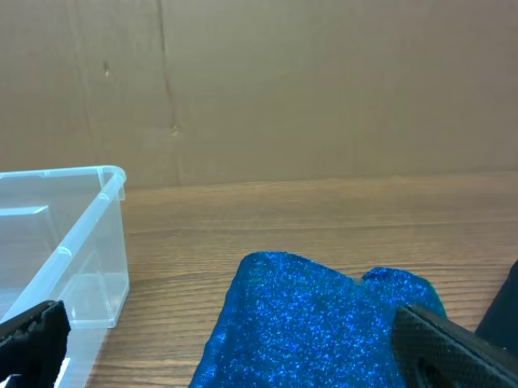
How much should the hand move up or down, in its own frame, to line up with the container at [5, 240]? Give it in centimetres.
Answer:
13.7 cm down
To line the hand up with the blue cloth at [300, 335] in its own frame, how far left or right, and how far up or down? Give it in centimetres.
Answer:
5.4 cm right, then 14.1 cm down
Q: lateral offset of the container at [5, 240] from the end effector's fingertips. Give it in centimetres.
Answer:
24.8 cm left
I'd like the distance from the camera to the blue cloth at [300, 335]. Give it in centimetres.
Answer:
26.9 cm
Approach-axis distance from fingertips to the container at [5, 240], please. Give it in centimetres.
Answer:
25.4 cm
